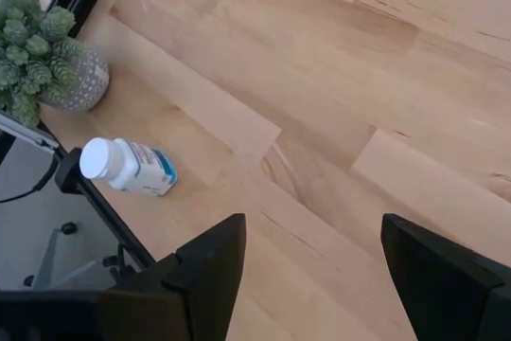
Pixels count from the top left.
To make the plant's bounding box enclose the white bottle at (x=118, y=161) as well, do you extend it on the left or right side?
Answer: right
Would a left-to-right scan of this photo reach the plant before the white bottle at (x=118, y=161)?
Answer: yes
